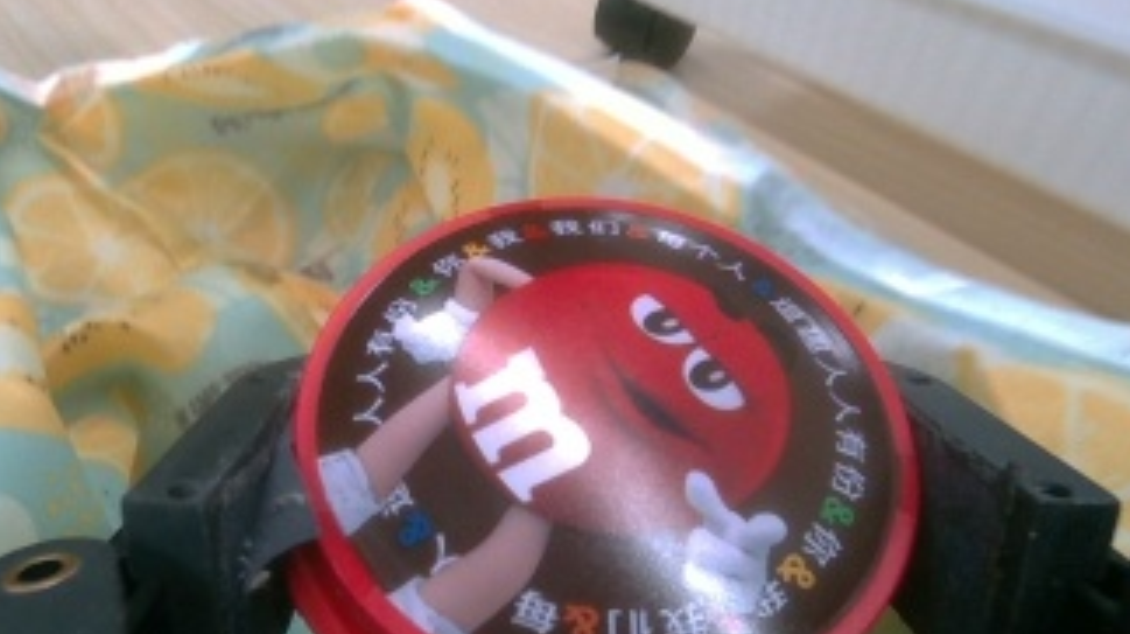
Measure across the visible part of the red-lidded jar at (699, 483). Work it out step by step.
Real size ≈ 5.9 cm
Edge pixels: (309, 483), (914, 483)
Size in the image = 914 - 309 = 605 px
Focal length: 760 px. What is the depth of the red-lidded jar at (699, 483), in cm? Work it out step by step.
Depth = focal length * real size / size in the image = 760 * 5.9 / 605 = 7.4 cm
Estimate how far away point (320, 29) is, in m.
0.166
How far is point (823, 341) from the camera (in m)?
0.086
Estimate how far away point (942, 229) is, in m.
0.239
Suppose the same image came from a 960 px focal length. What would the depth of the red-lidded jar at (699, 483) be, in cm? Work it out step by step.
Depth = focal length * real size / size in the image = 960 * 5.9 / 605 = 9.4 cm
